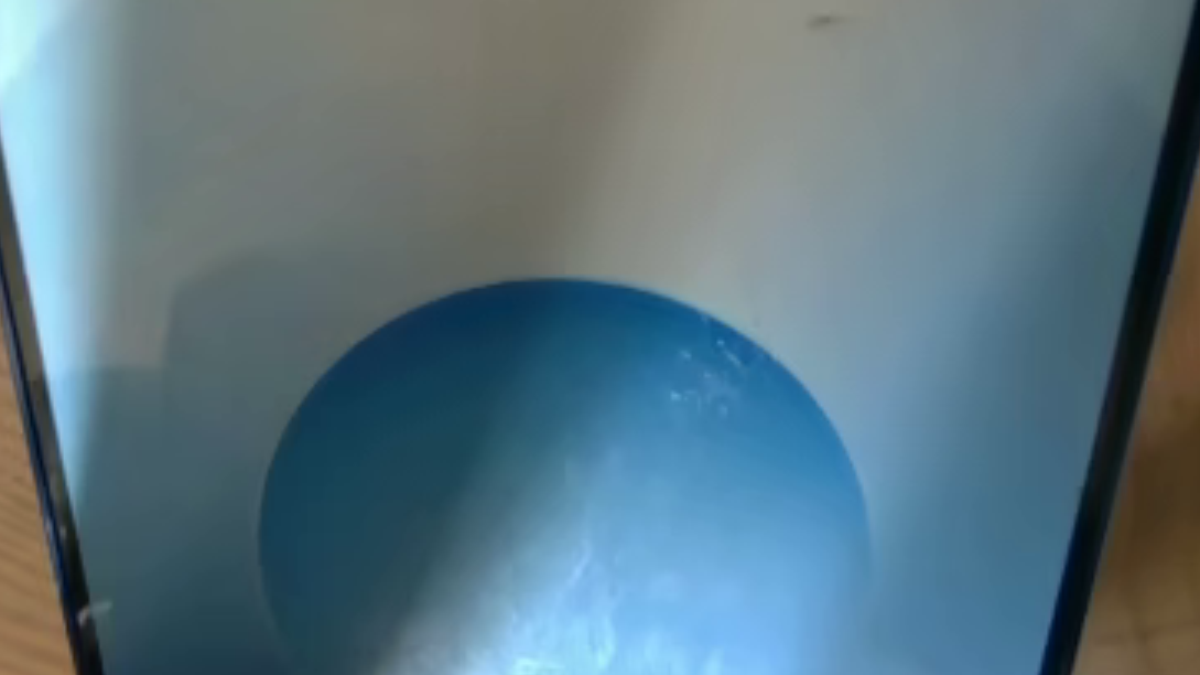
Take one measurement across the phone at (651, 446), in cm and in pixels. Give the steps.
Actual size ≈ 7.3 cm
Opposite edges: (34, 446), (1122, 446)
Size in pixels = 1122 - 34 = 1088 px
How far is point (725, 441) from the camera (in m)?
0.07
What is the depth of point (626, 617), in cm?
7.6
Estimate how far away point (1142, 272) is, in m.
0.07
